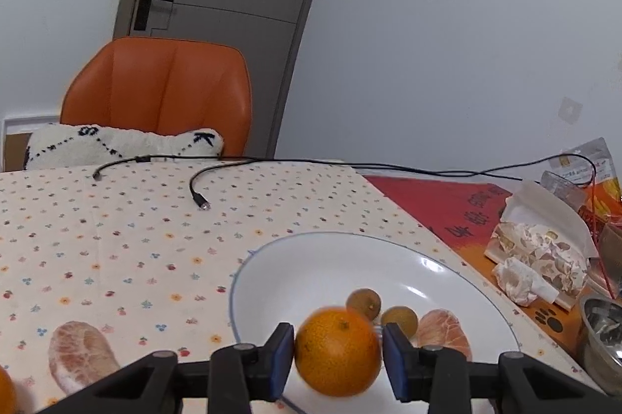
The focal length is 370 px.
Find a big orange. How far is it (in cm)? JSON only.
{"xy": [337, 347], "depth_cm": 14.3}
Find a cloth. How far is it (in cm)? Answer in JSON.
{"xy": [55, 146], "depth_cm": 58.1}
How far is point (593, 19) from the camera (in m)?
0.59
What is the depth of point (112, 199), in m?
0.34
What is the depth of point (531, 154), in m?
0.80
